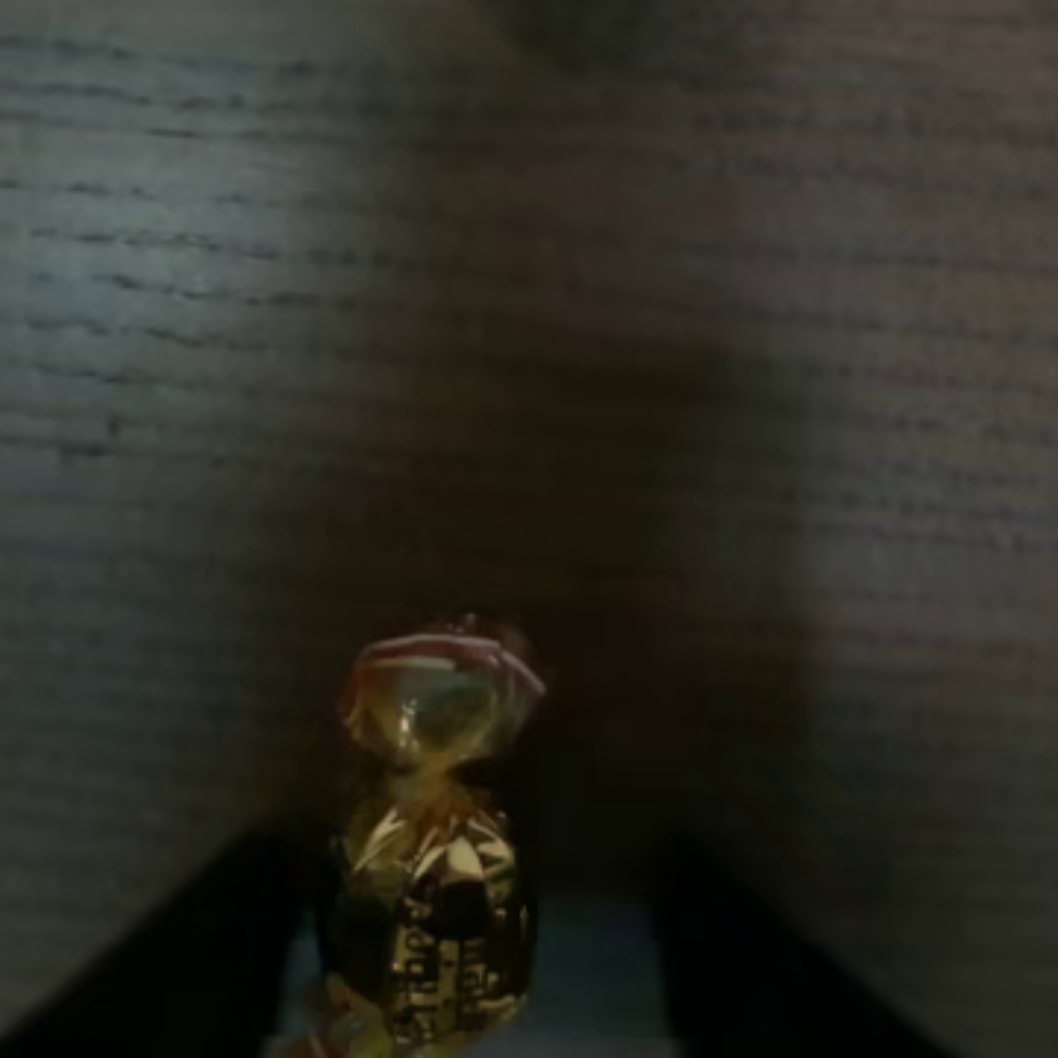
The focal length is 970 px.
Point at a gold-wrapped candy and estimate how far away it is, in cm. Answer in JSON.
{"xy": [427, 924], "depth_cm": 7.8}
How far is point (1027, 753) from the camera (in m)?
0.094
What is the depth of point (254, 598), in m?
0.089
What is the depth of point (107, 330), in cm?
8.3
